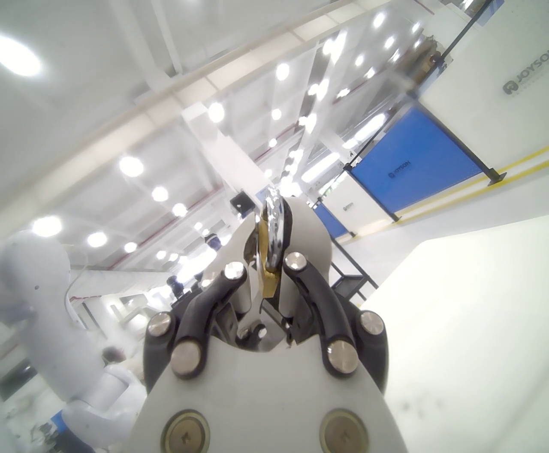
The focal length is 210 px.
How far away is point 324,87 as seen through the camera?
11.634 feet

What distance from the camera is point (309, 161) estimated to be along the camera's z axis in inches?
213.41

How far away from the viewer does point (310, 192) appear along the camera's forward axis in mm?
5342

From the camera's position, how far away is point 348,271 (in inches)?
116.07

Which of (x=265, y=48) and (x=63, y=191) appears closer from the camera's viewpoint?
(x=63, y=191)

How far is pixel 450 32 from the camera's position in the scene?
3.020m

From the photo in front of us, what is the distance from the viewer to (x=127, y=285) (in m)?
4.611

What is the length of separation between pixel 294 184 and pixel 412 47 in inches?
143.42

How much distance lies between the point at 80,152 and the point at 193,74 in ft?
4.645

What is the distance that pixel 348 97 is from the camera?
13.939ft

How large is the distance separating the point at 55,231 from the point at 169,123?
2073 millimetres

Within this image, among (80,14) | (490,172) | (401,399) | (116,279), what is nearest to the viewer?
(401,399)

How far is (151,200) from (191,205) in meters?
1.080

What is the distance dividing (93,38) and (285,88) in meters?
2.574

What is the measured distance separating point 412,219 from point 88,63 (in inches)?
155.88

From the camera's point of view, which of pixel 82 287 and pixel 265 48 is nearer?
pixel 265 48

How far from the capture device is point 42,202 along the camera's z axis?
6.142 feet

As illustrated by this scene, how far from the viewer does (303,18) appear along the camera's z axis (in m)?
2.446

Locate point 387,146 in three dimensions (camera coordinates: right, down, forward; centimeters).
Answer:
(146.4, -90.6, 247.0)

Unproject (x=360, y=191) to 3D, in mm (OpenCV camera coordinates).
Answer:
(1480, -450, 3317)

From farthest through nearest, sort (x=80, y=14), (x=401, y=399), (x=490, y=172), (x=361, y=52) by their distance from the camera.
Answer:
(x=361, y=52), (x=490, y=172), (x=80, y=14), (x=401, y=399)

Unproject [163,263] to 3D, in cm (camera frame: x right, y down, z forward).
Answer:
(-290.6, 120.5, 562.3)

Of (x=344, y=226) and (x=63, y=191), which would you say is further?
(x=344, y=226)
